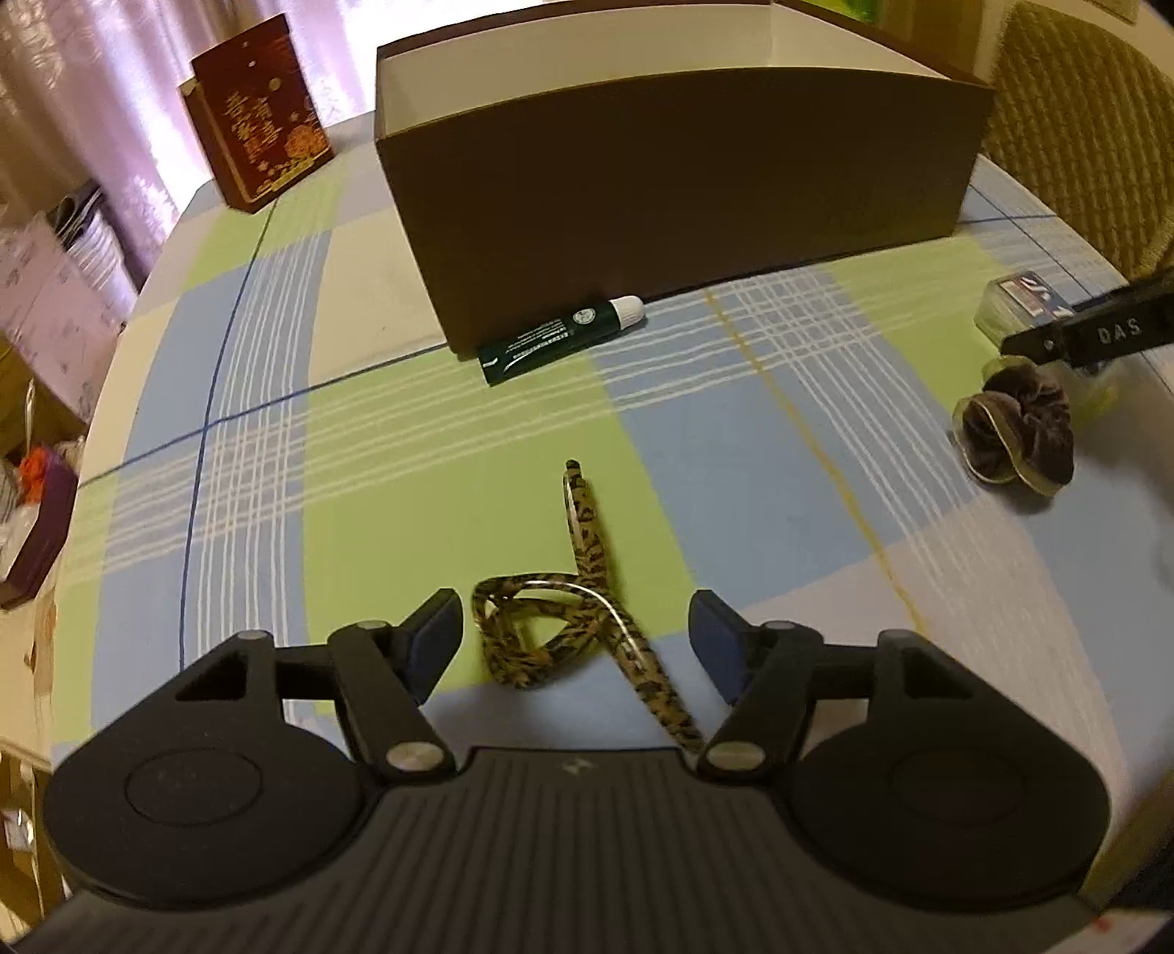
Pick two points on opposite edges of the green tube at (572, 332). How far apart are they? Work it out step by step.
True span ~ 8.2 cm
Edge pixels: (481, 368), (643, 305)
Span in the image = sqrt((643 - 481)**2 + (368 - 305)**2) = 174 px
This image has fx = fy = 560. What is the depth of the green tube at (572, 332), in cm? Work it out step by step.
Distance = focal length * true span / span in the image = 560 * 8.2 / 174 = 26.4 cm
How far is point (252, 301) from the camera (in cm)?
31.4
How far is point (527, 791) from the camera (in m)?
0.058
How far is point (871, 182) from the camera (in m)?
0.228
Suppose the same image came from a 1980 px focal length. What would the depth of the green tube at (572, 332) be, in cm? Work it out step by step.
Distance = focal length * true span / span in the image = 1980 * 8.2 / 174 = 93.3 cm
